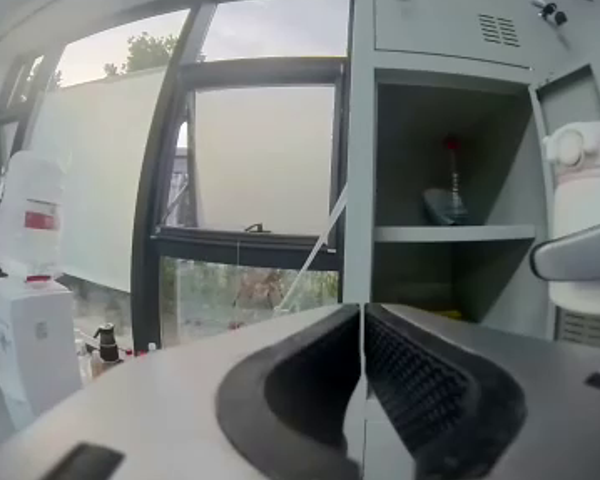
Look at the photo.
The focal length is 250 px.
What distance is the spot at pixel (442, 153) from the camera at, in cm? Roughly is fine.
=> 55
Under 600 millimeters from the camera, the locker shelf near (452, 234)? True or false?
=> true
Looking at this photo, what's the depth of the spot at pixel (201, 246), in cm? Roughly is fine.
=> 112
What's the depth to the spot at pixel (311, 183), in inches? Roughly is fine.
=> 43
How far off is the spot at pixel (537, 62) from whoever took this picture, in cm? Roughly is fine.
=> 21
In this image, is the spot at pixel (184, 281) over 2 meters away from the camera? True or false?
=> false
